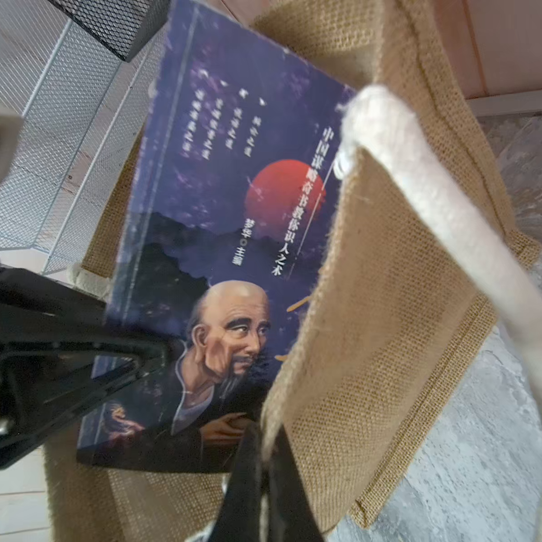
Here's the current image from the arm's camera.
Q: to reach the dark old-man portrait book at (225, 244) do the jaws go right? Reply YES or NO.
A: NO
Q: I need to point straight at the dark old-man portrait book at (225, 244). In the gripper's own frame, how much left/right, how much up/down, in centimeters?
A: 1.9 to the left, 3.7 up
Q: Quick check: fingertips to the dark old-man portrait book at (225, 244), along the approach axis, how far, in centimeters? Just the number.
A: 5.9
